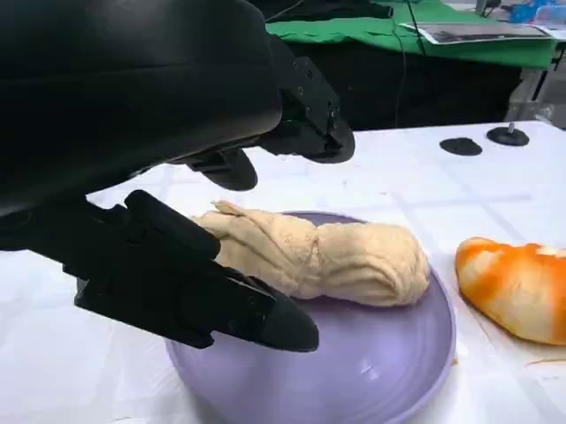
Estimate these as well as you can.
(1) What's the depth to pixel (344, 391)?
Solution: 21.4 centimetres or so.
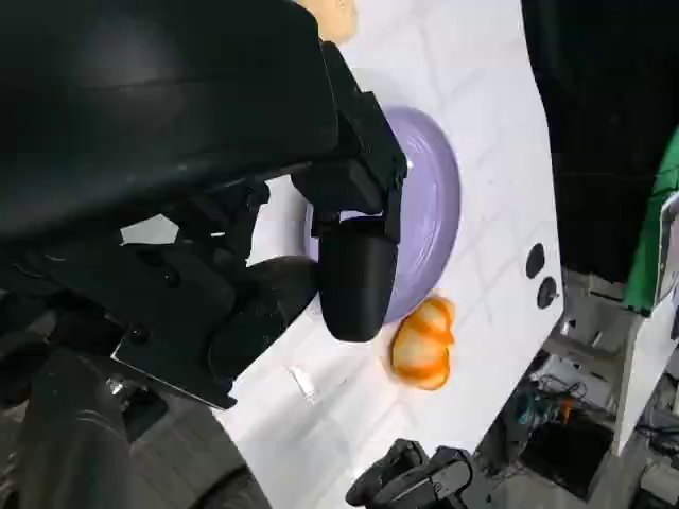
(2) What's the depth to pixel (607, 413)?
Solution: 220.8 centimetres or so.
